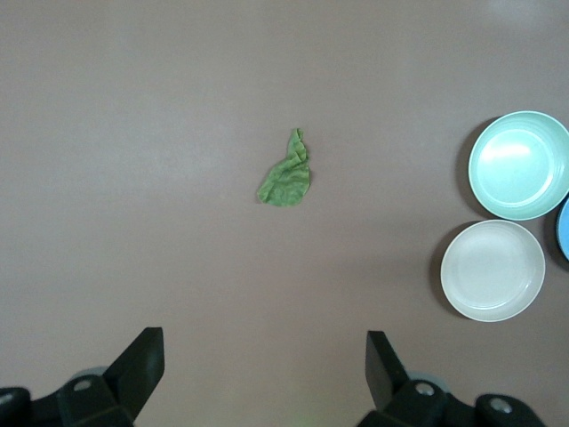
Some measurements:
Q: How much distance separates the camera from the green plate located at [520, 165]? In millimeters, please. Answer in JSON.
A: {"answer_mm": 644}
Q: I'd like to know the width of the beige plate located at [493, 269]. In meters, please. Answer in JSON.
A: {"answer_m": 0.199}
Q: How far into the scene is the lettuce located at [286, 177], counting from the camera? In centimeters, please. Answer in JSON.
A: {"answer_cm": 64.3}
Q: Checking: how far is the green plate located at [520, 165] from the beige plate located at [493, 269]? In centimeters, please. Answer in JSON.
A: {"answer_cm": 20.4}
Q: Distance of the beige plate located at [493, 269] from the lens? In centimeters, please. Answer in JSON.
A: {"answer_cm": 66.4}
